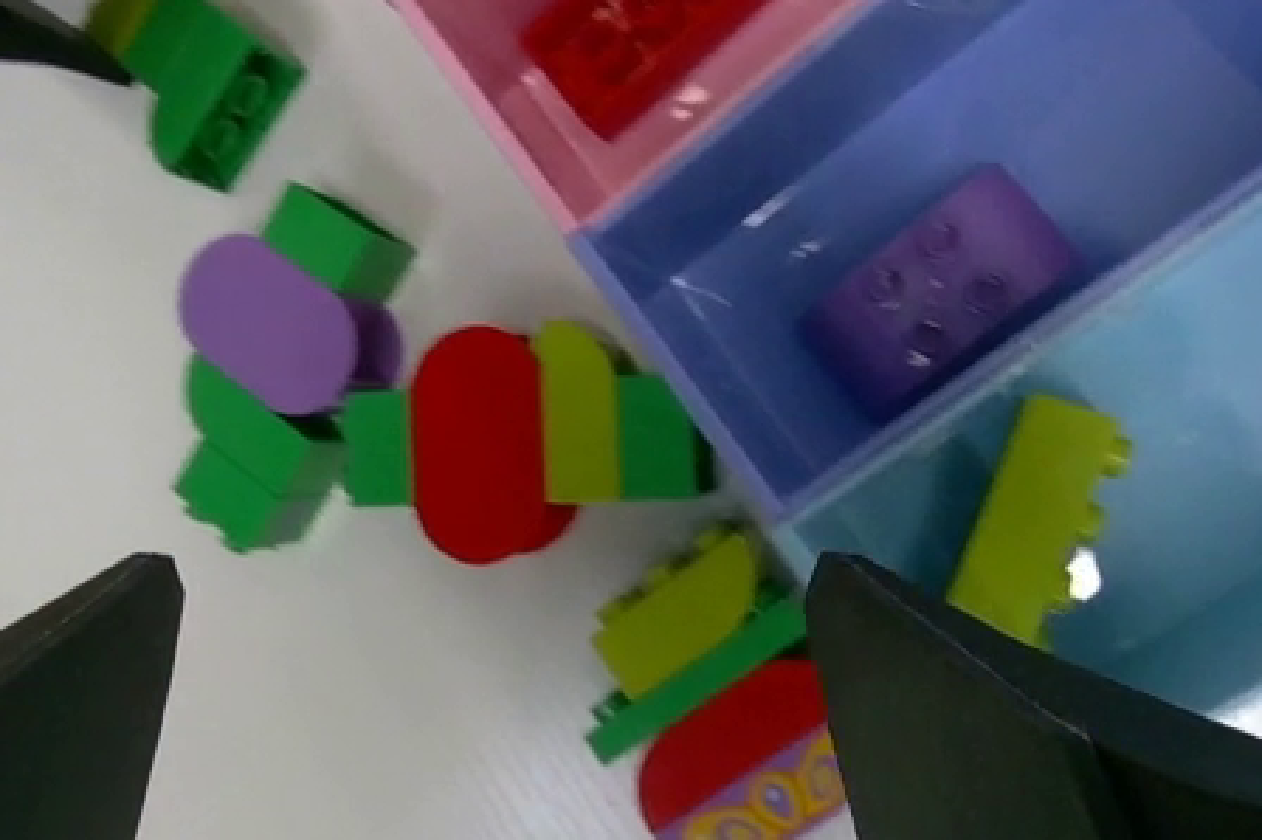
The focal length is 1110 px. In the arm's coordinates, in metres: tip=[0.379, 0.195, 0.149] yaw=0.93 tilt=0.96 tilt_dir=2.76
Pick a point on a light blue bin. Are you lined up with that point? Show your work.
Light blue bin: pixel (1223, 441)
Going straight down, the gripper lands at: (695, 536)
Offset right in the image ≈ 0.124 m
Offset up in the image ≈ 0.024 m
Image right, in the arm's axes = (cos(yaw), sin(yaw)) = (cos(0.93), sin(0.93)) = (0.598, 0.802)
Image up, in the arm's axes = (-sin(yaw), cos(yaw)) = (-0.802, 0.598)
Move = offset right * image right + offset up * image up = 0.124 * (0.598, 0.802) + 0.024 * (-0.802, 0.598) = (0.055, 0.114) m
Goal = tip + move = (0.379, 0.195) + (0.055, 0.114) = (0.434, 0.309) m
Length of the move = sqrt(0.055^2 + 0.114^2) = 0.127 m
Lined up (within 0.02 m)? 0.127 >= 0.02, so no
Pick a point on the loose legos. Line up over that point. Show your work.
Loose legos: pixel (519, 441)
Going straight down, the gripper lands at: (695, 536)
Offset right in the image ≈ -0.041 m
Offset up in the image ≈ 0.026 m
Image right, in the arm's axes = (cos(yaw), sin(yaw)) = (cos(0.93), sin(0.93)) = (0.598, 0.802)
Image up, in the arm's axes = (-sin(yaw), cos(yaw)) = (-0.802, 0.598)
Move = offset right * image right + offset up * image up = -0.041 * (0.598, 0.802) + 0.026 * (-0.802, 0.598) = (-0.045, -0.017) m
Goal = tip + move = (0.379, 0.195) + (-0.045, -0.017) = (0.334, 0.178) m
Length of the move = sqrt((-0.045)^2 + (-0.017)^2) = 0.048 m
Lined up already (within 0.02 m)? 0.048 >= 0.02, so no
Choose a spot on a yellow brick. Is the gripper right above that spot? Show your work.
Yellow brick: pixel (1040, 511)
Going straight down, the gripper lands at: (695, 536)
Offset right in the image ≈ 0.082 m
Offset up in the image ≈ 0.007 m
Image right, in the arm's axes = (cos(yaw), sin(yaw)) = (cos(0.93), sin(0.93)) = (0.598, 0.802)
Image up, in the arm's axes = (-sin(yaw), cos(yaw)) = (-0.802, 0.598)
Move = offset right * image right + offset up * image up = 0.082 * (0.598, 0.802) + 0.007 * (-0.802, 0.598) = (0.043, 0.070) m
Goal = tip + move = (0.379, 0.195) + (0.043, 0.070) = (0.422, 0.265) m
Length of the move = sqrt(0.043^2 + 0.070^2) = 0.082 m
Lined up (within 0.02 m)? 0.082 >= 0.02, so no
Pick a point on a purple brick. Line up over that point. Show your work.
Purple brick: pixel (942, 272)
Going straight down, the gripper lands at: (695, 536)
Offset right in the image ≈ 0.063 m
Offset up in the image ≈ 0.064 m
Image right, in the arm's axes = (cos(yaw), sin(yaw)) = (cos(0.93), sin(0.93)) = (0.598, 0.802)
Image up, in the arm's axes = (-sin(yaw), cos(yaw)) = (-0.802, 0.598)
Move = offset right * image right + offset up * image up = 0.063 * (0.598, 0.802) + 0.064 * (-0.802, 0.598) = (-0.014, 0.089) m
Goal = tip + move = (0.379, 0.195) + (-0.014, 0.089) = (0.365, 0.284) m
Length of the move = sqrt((-0.014)^2 + 0.089^2) = 0.090 m
Lined up already (within 0.02 m)? 0.090 >= 0.02, so no
